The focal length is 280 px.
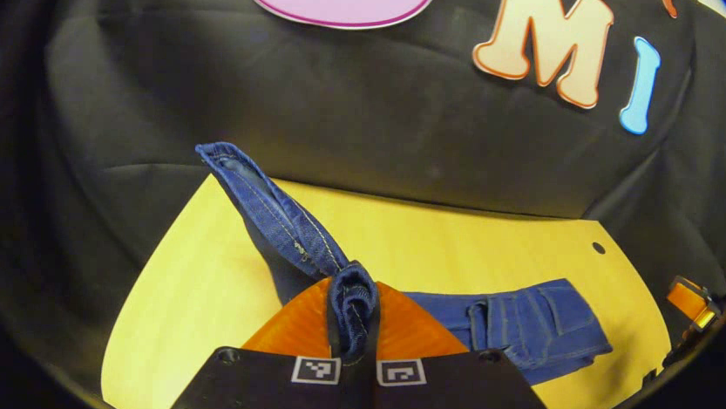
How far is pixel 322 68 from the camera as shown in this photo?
0.37 m

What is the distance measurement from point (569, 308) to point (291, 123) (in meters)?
0.64

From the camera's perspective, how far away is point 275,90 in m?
0.40

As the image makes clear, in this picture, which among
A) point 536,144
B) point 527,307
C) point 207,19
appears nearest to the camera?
point 207,19

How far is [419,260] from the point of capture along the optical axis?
0.47m

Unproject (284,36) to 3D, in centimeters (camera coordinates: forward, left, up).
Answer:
(33.1, 11.8, 27.9)

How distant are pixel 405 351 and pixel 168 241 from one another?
1.406 feet

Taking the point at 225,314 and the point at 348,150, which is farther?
the point at 348,150

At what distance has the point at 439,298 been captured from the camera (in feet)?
1.29

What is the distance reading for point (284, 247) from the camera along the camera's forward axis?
15.6 centimetres

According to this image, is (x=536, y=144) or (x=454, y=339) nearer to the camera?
(x=454, y=339)

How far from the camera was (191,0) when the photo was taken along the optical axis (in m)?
0.26

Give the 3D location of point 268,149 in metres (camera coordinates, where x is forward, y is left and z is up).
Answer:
(0.491, 0.177, 0.113)

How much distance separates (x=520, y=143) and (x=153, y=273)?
2.247ft

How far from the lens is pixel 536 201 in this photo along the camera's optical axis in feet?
1.99

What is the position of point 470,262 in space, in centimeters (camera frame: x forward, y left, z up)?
(48.8, -19.9, -12.7)

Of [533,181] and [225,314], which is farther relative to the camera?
[533,181]

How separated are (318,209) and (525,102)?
453 mm

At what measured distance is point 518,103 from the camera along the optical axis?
41.6cm

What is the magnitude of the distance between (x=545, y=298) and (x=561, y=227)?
34.2 centimetres

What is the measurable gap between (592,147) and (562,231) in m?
0.27

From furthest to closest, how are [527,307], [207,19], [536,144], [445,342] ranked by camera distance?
1. [536,144]
2. [527,307]
3. [207,19]
4. [445,342]

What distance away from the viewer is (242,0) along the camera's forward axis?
0.28 m
